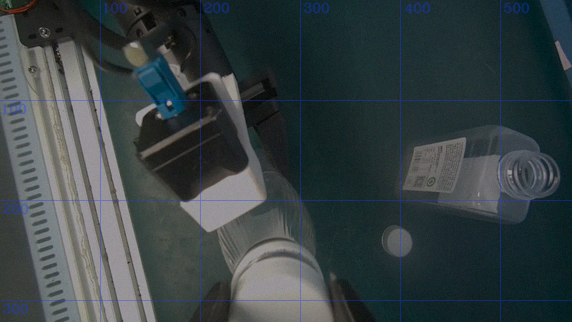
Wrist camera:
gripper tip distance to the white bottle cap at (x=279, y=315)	0.010 meters.
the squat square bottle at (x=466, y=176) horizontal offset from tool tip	0.186 meters right.
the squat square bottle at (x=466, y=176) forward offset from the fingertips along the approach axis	0.146 meters.
